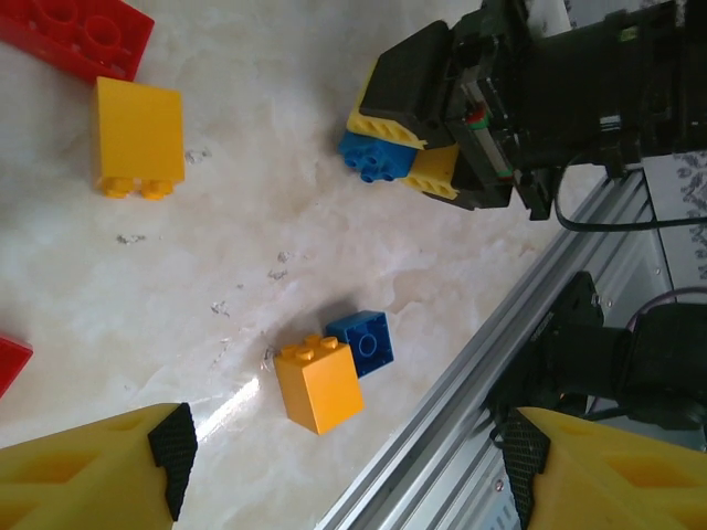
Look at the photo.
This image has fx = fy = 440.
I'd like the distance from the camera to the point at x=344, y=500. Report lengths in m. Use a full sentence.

The point at x=344, y=500 lies at roughly 0.270m from the camera.

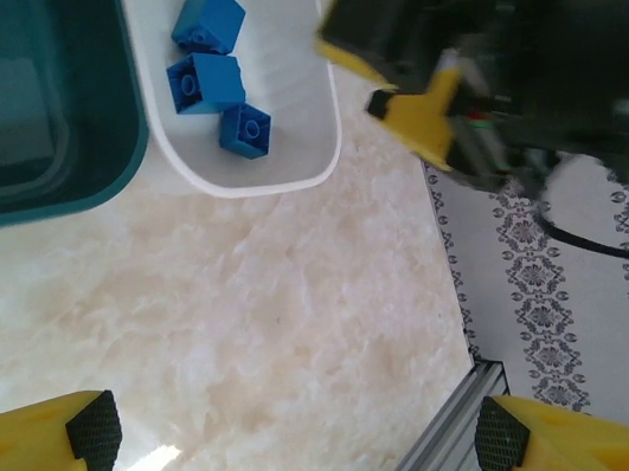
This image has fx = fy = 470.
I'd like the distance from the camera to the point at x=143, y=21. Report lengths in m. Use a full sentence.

The point at x=143, y=21 lies at roughly 0.308m from the camera.

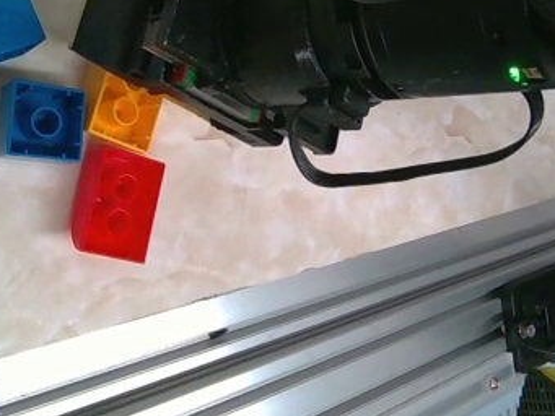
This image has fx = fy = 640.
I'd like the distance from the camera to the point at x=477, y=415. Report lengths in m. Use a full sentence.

The point at x=477, y=415 lies at roughly 0.478m from the camera.

